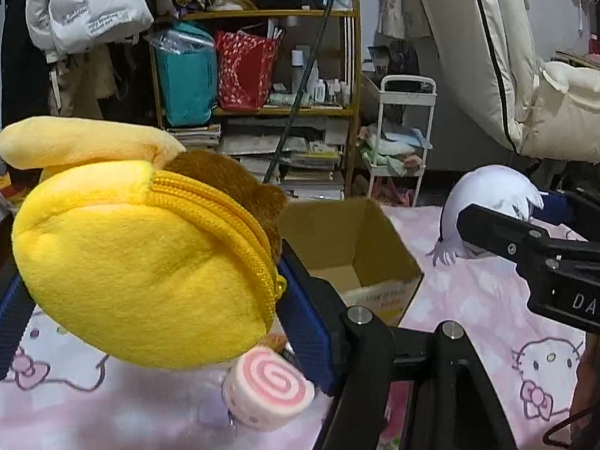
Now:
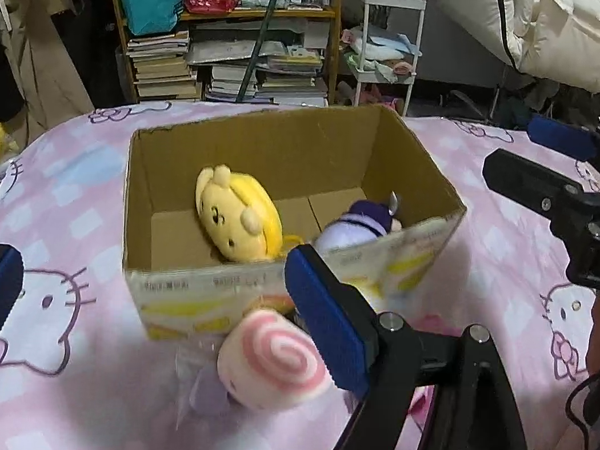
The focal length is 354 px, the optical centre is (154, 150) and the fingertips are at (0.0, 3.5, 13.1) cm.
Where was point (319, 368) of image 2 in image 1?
[300, 388]
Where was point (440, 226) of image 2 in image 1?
[400, 287]
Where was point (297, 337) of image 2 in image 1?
[285, 367]
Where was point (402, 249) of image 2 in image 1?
[370, 303]
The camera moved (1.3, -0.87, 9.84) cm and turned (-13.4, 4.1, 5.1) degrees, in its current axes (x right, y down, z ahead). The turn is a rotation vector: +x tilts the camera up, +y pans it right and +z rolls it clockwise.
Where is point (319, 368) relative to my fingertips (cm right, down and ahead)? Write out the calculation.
In image 1: (300, 388)
Lens distortion: too large to triangulate
Depth ≈ 18.1 cm
Right of the camera ≈ 10.8 cm
Down from the camera ≈ 14.3 cm
Offset = (right, down, depth) - fingertips = (10.8, 14.3, 18.1) - (0.0, 3.5, 13.1) = (10.8, 10.8, 5.0) cm
Would closing now pinch that exact spot? no
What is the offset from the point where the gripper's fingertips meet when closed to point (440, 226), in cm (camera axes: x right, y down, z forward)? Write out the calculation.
In image 1: (400, 287)
Lens distortion: too large to triangulate
Depth ≈ 17.8 cm
Right of the camera ≈ 19.6 cm
Down from the camera ≈ 5.2 cm
Offset = (right, down, depth) - fingertips = (19.6, 5.2, 17.8) - (0.0, 3.5, 13.1) = (19.6, 1.7, 4.7) cm
Would closing now pinch that exact spot? no
